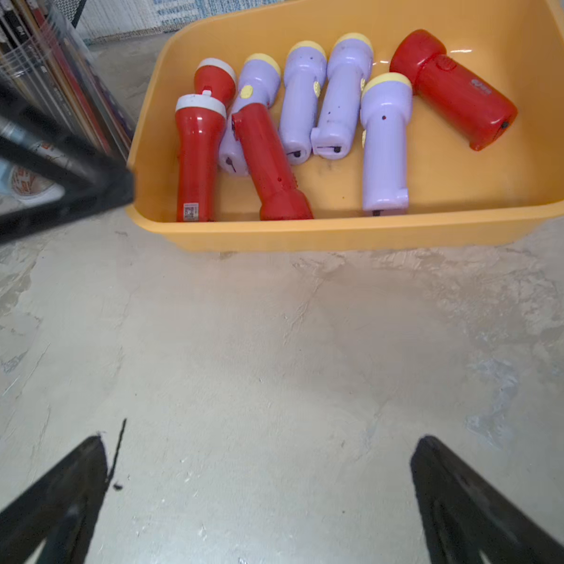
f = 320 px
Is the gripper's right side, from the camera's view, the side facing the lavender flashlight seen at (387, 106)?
yes
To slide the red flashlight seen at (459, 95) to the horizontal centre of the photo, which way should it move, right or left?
left
